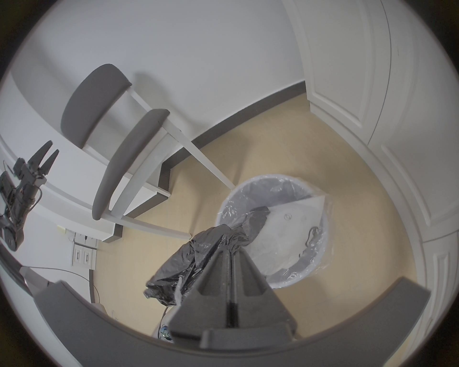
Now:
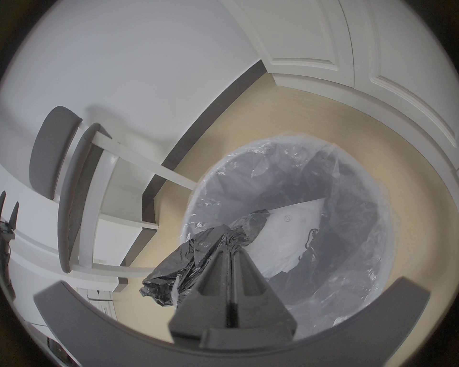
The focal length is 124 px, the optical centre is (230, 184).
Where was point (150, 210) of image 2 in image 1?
[165, 178]
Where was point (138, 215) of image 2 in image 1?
[156, 180]
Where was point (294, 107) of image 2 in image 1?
[316, 138]
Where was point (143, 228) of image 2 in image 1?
[157, 193]
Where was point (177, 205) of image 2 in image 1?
[194, 183]
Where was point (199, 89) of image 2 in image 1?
[244, 90]
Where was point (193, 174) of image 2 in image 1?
[216, 161]
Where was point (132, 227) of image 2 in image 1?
[148, 189]
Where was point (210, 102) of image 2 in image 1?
[249, 104]
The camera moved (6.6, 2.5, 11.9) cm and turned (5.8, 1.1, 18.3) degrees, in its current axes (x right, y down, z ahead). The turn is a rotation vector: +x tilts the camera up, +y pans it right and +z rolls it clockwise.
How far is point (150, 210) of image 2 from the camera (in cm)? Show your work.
In image 1: (165, 178)
Lens distortion: too large to triangulate
Depth ≈ 74.4 cm
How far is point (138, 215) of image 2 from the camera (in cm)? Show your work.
In image 1: (156, 180)
Lens distortion: too large to triangulate
Depth ≈ 64.1 cm
